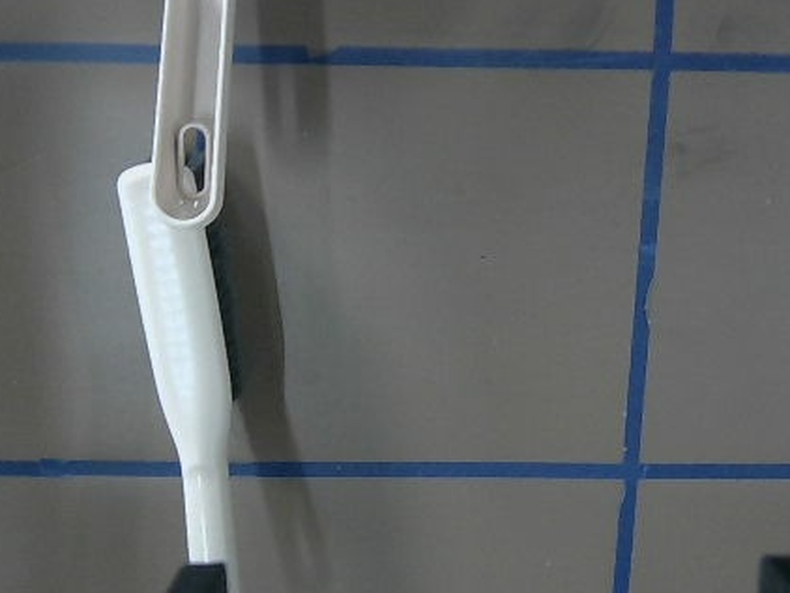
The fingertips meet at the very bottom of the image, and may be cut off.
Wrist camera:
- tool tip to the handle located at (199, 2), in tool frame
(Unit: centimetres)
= left 11.4, up 15.3, forward 24.2
